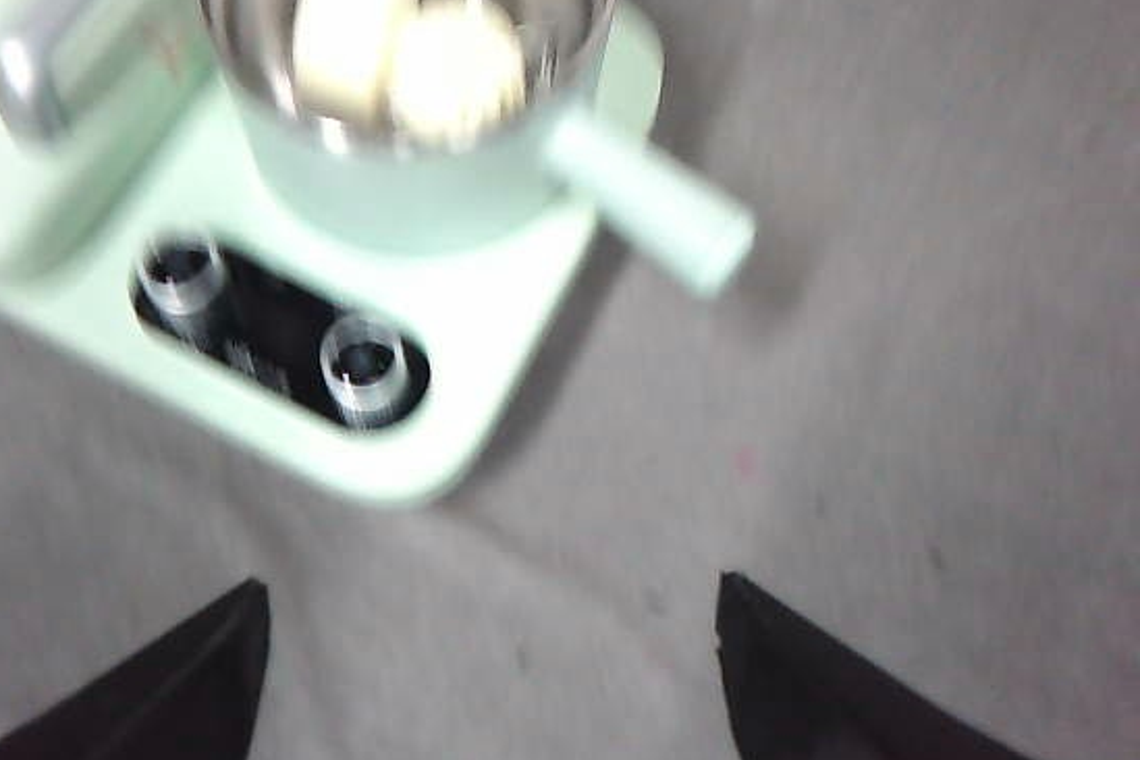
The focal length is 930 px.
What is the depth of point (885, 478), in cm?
42.7
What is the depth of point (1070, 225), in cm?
47.7
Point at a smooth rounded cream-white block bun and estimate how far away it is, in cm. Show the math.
Location: (358, 1)
Endpoints: (297, 9), (397, 37)
Apparent size = √((397 - 297)² + (37 - 9)²) = 104 px
Real size ≈ 3.9 cm
Distance from the camera = focal length · real size / apparent size = 930 · 3.9 / 104 = 34.9 cm
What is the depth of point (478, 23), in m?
0.363
